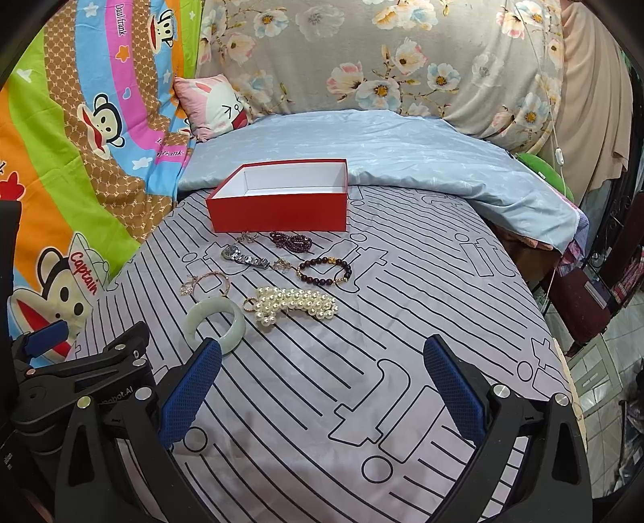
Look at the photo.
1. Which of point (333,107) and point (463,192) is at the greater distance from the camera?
Point (333,107).
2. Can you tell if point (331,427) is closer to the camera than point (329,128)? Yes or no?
Yes.
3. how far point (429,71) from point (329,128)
60.7 centimeters.
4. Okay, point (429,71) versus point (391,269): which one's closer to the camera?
Point (391,269).
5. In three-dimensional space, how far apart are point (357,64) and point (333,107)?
26.6 centimeters.
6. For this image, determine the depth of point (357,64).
86.2 centimeters.
